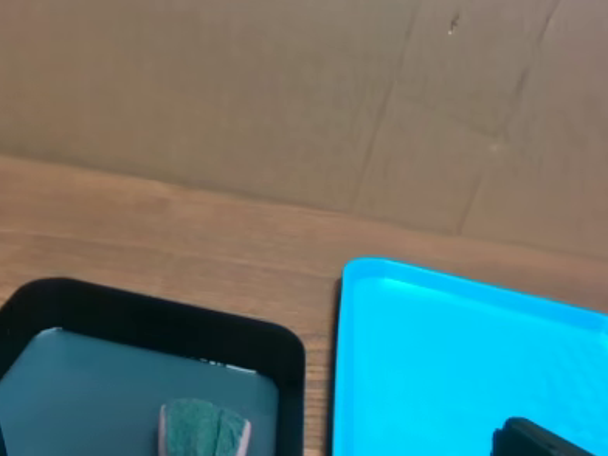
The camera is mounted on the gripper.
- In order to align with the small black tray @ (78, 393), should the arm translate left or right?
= left
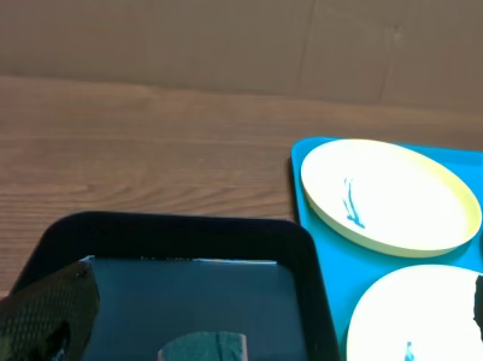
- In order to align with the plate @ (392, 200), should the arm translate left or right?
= right
